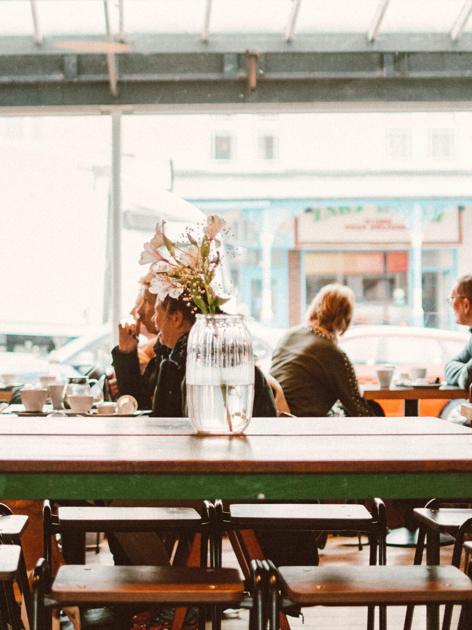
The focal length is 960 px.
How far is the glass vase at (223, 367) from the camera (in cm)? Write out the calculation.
Edges: (220, 314), (220, 434)
Real size ≈ 28.8 cm
Apparent size = 434 − 314 = 120 px
Depth = focal length × real size / apparent size = 960 × 28.8 / 120 = 230.4 cm
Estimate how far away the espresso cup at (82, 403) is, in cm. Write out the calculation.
Edges: (67, 398), (94, 398)
Real size ≈ 10.9 cm
Apparent size = 94 − 67 = 27 px
Depth = focal length × real size / apparent size = 960 × 10.9 / 27 = 387.6 cm
